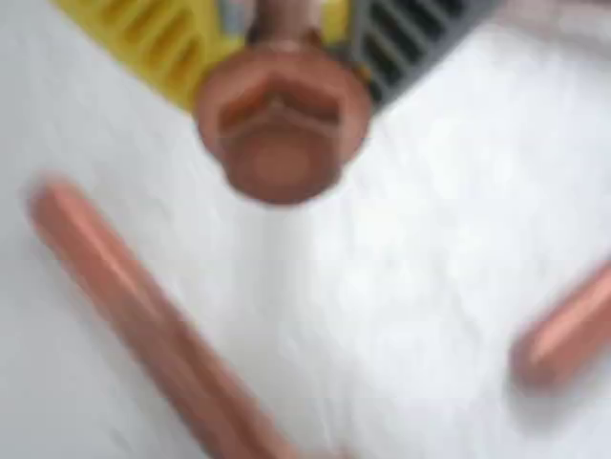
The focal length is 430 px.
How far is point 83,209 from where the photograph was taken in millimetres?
149

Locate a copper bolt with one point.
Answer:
[282,130]

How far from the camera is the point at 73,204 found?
0.148m

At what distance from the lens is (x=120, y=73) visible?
0.439ft

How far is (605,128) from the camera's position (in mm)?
143

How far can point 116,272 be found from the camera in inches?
6.01

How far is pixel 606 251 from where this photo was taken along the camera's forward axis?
0.553 ft

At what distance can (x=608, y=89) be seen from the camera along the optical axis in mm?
136

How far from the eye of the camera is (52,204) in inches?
5.74
